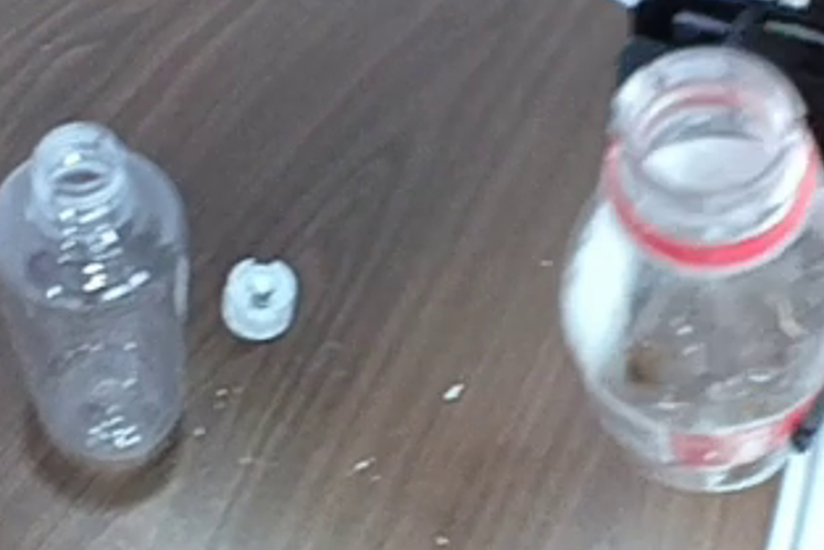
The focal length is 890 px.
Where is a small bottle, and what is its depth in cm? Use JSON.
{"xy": [82, 219], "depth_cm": 24.1}
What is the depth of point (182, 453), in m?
0.358
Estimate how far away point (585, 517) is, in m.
0.401
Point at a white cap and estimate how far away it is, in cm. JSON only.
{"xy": [259, 298], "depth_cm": 39.5}
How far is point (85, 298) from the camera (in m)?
0.248
